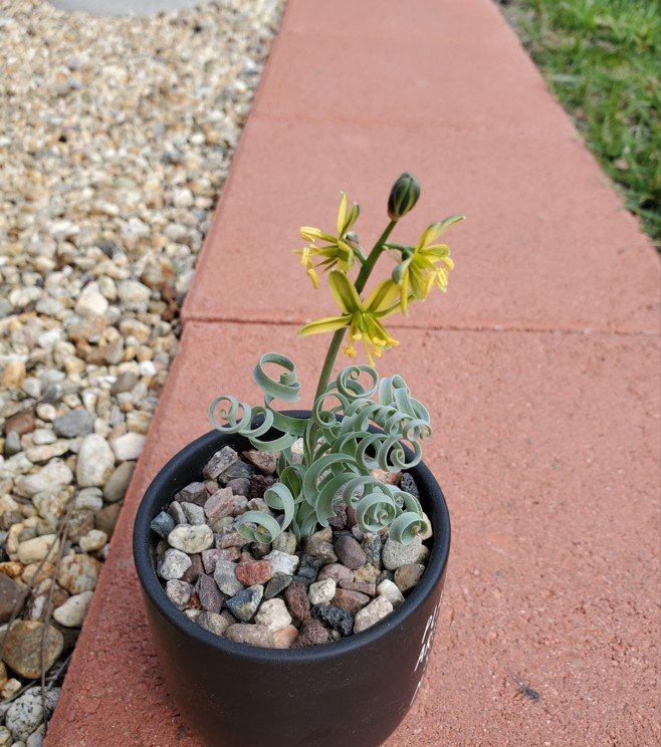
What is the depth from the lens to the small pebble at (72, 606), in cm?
38.7
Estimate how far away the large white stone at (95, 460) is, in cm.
45.0
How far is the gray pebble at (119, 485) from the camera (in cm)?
44.2
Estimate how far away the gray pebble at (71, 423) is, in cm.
47.4
